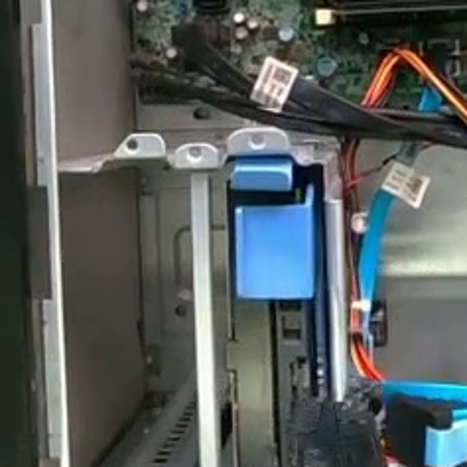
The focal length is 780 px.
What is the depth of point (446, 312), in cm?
37.1
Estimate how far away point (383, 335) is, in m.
0.339
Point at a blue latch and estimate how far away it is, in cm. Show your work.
Position in the image: (276, 221)
Edge pixels: (271, 157), (277, 299)
Span in the image = sqrt((277 - 271)^2 + (299 - 157)^2) = 142 px
True span: about 4.0 cm
Depth = focal length * true span / span in the image = 780 * 4.0 / 142 = 22.0 cm
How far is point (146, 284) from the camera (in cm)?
37.8
